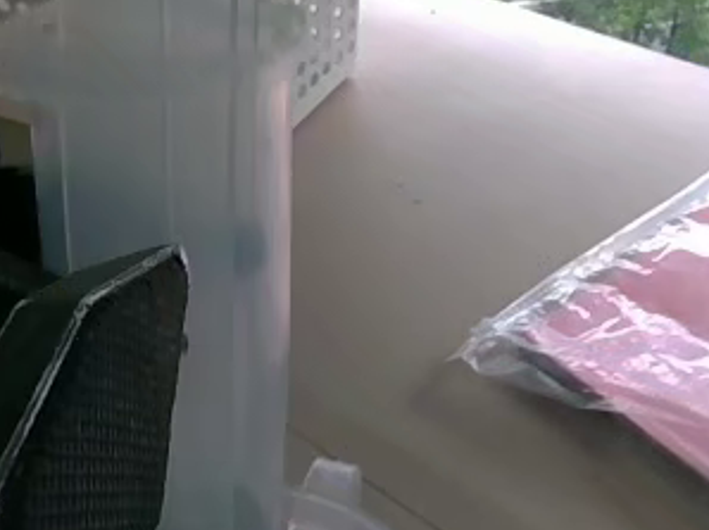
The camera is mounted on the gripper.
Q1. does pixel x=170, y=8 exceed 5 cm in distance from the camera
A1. yes

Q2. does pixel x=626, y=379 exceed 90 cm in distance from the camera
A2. no

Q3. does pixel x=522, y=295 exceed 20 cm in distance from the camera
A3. yes

